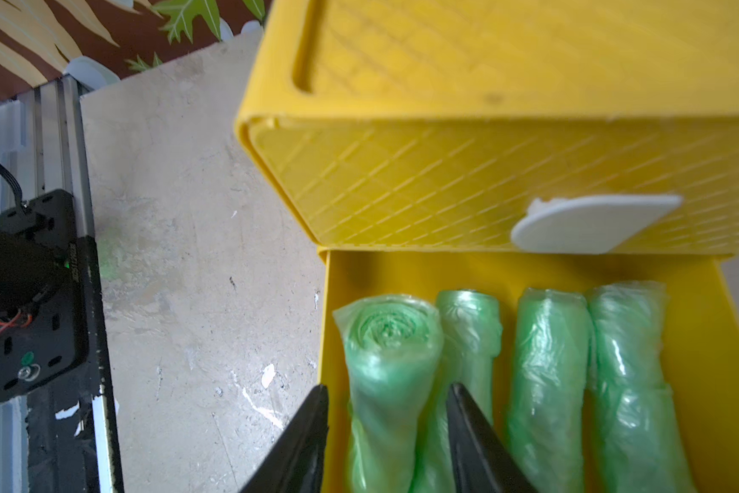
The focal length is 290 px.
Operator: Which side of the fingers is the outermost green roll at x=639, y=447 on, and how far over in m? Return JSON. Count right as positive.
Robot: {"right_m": 0.117}
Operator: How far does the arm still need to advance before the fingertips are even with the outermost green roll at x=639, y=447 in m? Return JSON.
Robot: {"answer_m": 0.016}
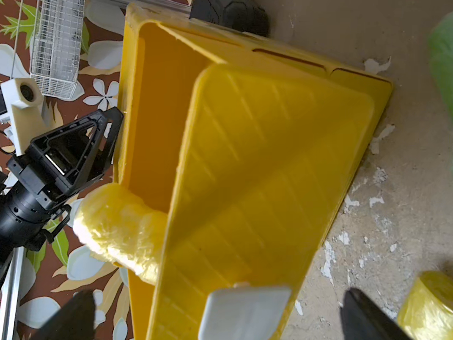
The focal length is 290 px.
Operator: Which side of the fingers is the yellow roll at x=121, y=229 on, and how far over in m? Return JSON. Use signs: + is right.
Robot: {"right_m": -0.060}
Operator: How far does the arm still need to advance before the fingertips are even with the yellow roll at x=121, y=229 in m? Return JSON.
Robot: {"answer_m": 0.073}
